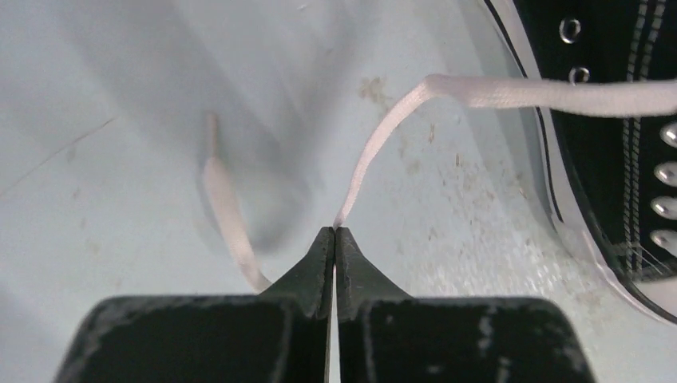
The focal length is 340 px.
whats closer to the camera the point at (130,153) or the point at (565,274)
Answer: The point at (130,153)
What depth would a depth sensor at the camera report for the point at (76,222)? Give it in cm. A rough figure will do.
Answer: About 16 cm
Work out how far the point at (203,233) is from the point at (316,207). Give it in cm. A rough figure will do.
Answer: About 6 cm
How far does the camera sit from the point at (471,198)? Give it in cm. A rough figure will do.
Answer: About 17 cm
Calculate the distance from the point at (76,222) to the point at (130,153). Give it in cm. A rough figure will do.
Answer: About 5 cm
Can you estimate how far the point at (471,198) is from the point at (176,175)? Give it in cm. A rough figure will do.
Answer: About 14 cm
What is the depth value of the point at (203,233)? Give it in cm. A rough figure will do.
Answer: About 17 cm
